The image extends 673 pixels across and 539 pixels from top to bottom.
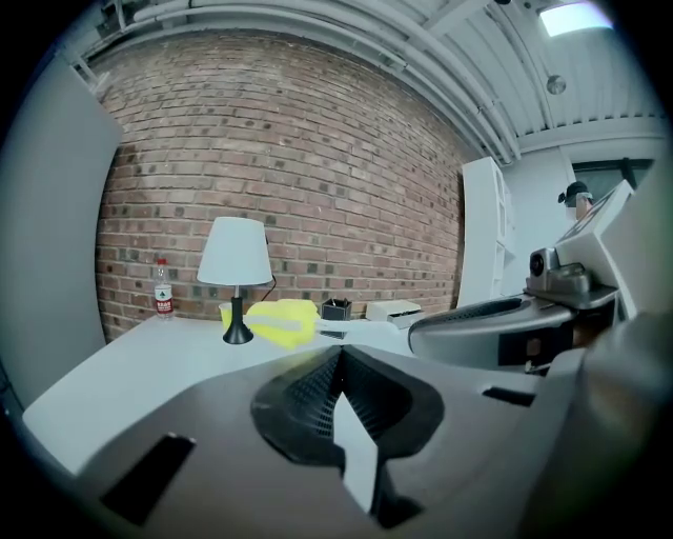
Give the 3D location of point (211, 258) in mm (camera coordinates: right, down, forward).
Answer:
(-308, -20, 330)

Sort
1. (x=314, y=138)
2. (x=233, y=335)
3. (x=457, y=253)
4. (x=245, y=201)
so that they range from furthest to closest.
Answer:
(x=457, y=253), (x=314, y=138), (x=245, y=201), (x=233, y=335)

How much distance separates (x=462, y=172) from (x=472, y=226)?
612 millimetres

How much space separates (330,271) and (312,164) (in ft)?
1.55

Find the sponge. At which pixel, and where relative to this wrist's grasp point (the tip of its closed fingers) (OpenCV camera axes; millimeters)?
(281, 322), offset (-61, 0, 31)

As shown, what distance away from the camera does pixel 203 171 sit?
446 millimetres

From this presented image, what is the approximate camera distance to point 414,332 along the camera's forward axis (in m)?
0.11

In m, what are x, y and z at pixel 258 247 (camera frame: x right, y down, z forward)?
(-0.215, -0.050, 0.403)

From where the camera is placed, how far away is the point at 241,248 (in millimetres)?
360

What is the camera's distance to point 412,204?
2.826 feet

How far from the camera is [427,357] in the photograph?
0.10 metres

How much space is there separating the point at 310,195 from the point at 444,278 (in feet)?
3.50

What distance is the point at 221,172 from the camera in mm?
476

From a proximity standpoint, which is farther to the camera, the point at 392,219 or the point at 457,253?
the point at 457,253

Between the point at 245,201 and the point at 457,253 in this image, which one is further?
the point at 457,253

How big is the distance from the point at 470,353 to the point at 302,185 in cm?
69.8

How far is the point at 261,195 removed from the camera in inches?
21.64

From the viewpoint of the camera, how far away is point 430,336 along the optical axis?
0.325 ft
